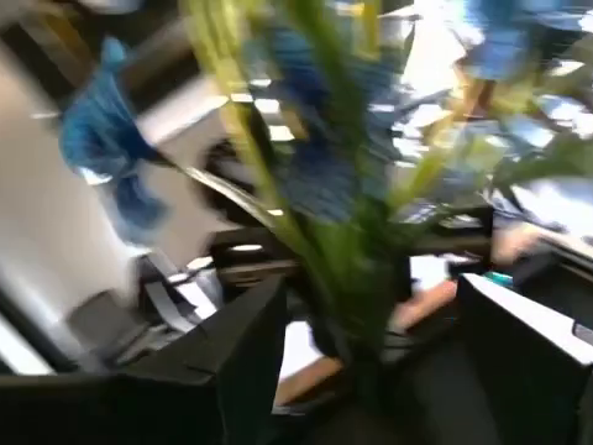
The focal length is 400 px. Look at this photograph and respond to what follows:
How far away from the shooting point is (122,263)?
3.413 m

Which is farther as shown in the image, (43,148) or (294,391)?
(43,148)

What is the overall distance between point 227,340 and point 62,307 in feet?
12.608

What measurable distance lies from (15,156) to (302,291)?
355.2 cm

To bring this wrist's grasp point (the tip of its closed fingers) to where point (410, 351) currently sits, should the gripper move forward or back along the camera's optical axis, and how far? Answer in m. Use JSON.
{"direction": "forward", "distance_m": 0.514}

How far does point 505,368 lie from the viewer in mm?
78

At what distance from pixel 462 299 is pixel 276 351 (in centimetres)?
4.8

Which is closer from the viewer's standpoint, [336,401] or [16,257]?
[336,401]

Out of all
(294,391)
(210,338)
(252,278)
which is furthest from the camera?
(294,391)

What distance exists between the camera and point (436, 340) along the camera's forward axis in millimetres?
617

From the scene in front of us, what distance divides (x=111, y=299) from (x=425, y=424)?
347.4 cm

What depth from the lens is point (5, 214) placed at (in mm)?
3189

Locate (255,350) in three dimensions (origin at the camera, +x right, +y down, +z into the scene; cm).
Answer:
(-0.8, 2.4, 7.7)

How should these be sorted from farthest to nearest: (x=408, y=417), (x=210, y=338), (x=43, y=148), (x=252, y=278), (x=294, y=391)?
(x=43, y=148) > (x=294, y=391) > (x=408, y=417) > (x=252, y=278) > (x=210, y=338)

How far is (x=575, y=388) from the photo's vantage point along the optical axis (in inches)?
2.25

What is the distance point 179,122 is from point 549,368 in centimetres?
321.2

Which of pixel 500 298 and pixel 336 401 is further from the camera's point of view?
pixel 336 401

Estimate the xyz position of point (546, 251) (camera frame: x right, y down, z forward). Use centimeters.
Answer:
(40.3, 4.7, 60.3)

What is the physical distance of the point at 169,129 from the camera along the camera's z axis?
10.018 feet

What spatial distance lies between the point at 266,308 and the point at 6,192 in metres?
3.738

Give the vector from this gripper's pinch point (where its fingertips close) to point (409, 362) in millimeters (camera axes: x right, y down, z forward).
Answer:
(157, 204, 513)

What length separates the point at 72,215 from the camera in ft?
10.809

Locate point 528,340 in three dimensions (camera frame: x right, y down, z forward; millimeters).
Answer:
(43, 22, 69)

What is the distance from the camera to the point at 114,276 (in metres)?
3.443

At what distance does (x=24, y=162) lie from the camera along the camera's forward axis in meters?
3.151

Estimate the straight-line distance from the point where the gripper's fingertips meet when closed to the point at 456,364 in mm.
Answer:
523

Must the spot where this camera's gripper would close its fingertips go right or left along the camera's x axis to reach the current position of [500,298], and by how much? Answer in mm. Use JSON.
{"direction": "right", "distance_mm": 21}
